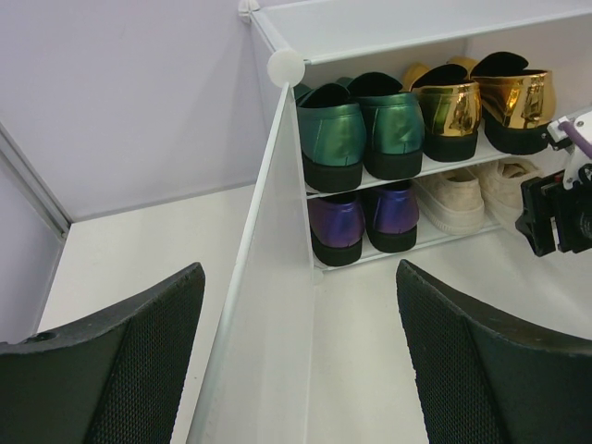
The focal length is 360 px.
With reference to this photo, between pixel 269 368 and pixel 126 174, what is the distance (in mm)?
604

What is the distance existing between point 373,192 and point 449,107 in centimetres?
14.9

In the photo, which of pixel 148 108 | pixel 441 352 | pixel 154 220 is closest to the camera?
pixel 441 352

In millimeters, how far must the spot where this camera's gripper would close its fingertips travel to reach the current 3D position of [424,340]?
57

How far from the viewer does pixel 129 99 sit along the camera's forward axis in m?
0.606

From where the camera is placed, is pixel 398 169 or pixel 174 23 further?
pixel 174 23

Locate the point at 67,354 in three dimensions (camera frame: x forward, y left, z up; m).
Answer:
(0.064, 0.042, -0.023)

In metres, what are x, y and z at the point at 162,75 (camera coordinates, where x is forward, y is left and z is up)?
(0.595, 0.229, 0.245)

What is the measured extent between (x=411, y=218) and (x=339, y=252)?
117mm

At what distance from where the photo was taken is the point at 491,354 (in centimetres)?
7.3

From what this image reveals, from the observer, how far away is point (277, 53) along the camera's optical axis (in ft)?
1.088

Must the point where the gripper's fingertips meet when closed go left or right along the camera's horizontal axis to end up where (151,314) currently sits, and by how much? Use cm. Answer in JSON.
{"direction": "left", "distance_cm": 3.9}

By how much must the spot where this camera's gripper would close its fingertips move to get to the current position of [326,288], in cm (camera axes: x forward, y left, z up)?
(39.3, -4.0, -7.7)

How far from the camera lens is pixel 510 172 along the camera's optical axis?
21.64 inches

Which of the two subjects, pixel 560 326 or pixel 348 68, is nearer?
pixel 560 326

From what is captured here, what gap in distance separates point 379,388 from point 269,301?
0.292 meters

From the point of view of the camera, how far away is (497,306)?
0.500 meters

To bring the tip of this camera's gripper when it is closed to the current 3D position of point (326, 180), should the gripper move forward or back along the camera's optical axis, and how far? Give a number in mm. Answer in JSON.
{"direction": "forward", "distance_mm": 296}

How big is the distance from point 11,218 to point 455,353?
2.397ft

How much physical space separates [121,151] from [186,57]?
21.0 cm

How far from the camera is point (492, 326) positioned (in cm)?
8.1

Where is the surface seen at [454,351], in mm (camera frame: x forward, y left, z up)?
(90, -39, -32)

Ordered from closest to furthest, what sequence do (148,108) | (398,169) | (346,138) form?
(346,138), (398,169), (148,108)

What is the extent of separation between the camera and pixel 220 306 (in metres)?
0.539

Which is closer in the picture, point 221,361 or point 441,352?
point 441,352

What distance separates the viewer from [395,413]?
1.360ft

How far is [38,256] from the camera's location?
0.645 meters
